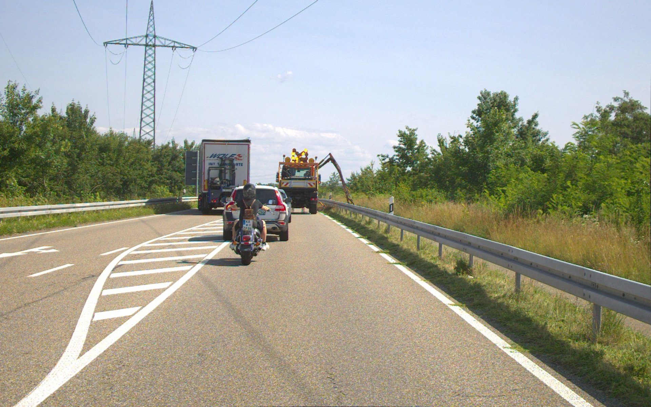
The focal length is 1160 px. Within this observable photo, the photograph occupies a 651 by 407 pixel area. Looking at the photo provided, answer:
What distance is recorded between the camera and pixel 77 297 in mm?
15650

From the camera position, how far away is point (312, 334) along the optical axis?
12.1 metres

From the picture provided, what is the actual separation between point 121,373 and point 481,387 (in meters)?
2.90

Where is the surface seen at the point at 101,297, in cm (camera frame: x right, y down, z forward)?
(-299, 132, 1566)

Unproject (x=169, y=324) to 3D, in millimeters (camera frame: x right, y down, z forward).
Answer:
(-1692, 1364, 12739)

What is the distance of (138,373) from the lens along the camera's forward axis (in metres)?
9.40

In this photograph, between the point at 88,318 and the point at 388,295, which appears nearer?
the point at 88,318

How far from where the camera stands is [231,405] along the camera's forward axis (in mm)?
8116

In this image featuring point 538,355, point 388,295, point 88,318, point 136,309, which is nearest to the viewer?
point 538,355

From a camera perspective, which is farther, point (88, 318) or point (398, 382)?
point (88, 318)

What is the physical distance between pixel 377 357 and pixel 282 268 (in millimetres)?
10887

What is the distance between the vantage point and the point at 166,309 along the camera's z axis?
14455mm

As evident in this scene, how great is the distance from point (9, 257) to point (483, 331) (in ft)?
45.3

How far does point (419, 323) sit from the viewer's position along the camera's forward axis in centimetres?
1316

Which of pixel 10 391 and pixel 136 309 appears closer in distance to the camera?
pixel 10 391

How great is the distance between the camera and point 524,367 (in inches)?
394

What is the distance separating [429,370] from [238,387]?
177 centimetres

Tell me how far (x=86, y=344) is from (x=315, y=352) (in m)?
2.20

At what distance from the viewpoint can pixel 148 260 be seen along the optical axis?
2302 cm

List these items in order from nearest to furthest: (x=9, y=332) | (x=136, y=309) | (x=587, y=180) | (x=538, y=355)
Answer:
(x=538, y=355), (x=9, y=332), (x=136, y=309), (x=587, y=180)

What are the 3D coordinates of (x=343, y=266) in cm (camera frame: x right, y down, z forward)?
(40, 127, 2234)

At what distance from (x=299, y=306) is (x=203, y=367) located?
5.16m

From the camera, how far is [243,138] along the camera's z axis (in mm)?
62116
